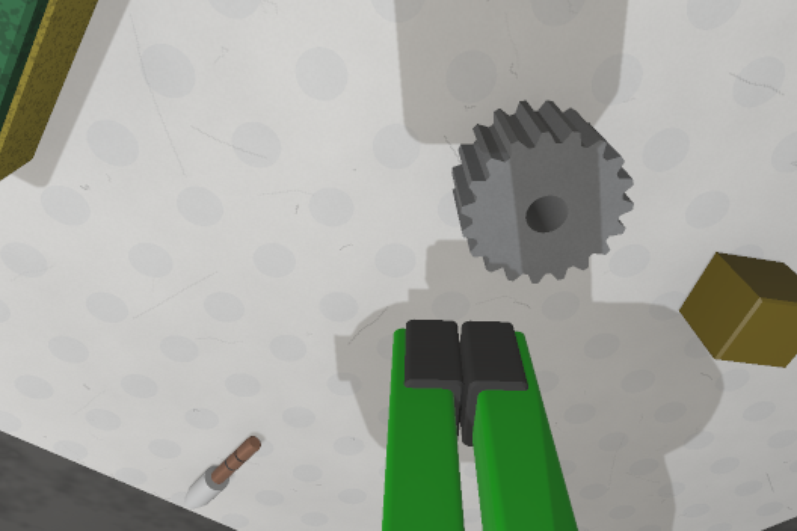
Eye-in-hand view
| distance from fingertips to the gear near x=536, y=175 | 47 millimeters |
| remaining stroke from the fingertips to the plug near x=219, y=474 | 52 millimeters |
| the plug near x=219, y=474 side relative to gripper (left/right) | left |
| the spot at x=358, y=213 lateral displacement from the gripper axis | 25 millimeters to the left |
| the block near x=753, y=311 forward separation from the jaw tips along the approach axis | 40 millimeters |
